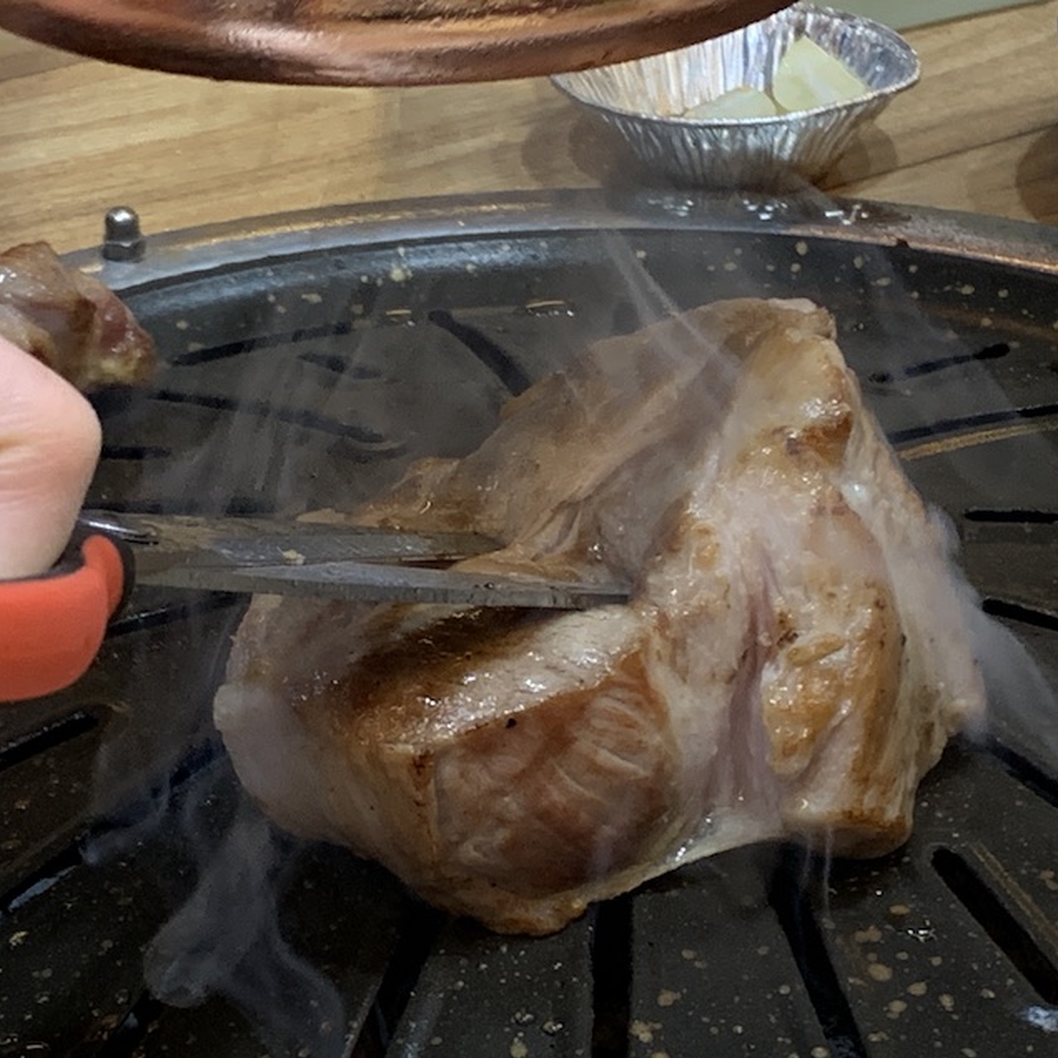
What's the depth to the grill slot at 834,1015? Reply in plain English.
Relative to the camera, the grill slot at 834,1015 sits at a depth of 41.3cm.
